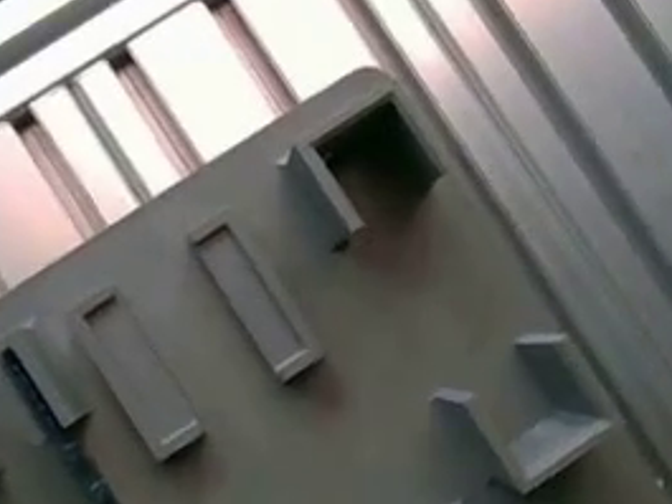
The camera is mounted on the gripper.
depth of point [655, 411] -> 14.1 in.
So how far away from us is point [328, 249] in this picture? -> 13.5 in.
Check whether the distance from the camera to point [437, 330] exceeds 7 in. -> Yes.
